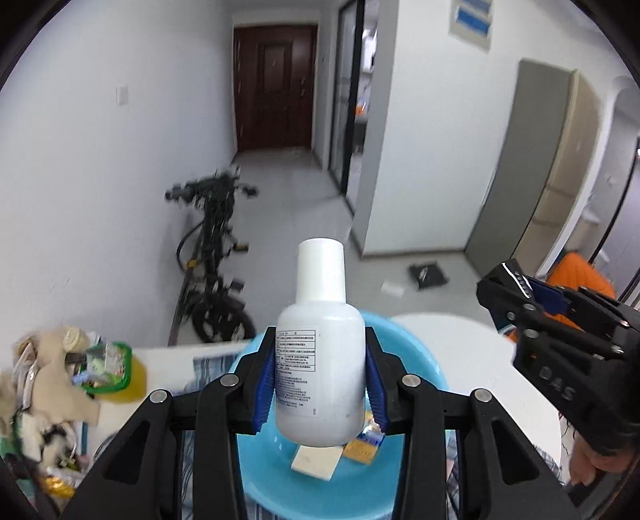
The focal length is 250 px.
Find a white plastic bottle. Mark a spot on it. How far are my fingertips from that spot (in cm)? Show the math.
Where the fingertips would meet: pixel (318, 334), depth ~ 13.1 cm
White plastic bottle: pixel (319, 331), depth ~ 9.4 cm
Forward = object depth - fingertip depth = 9.4 - 13.1 = -3.7 cm
Right of the fingertips ~ 0.0 cm
Down from the fingertips ~ -1.1 cm
Total distance = sqrt(forward**2 + right**2 + down**2) = sqrt((-3.7)**2 + 0.0**2 + (-1.1)**2) = 3.9 cm
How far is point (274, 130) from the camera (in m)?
3.31
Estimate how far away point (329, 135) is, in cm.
280.2
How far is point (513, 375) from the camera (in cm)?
44.3
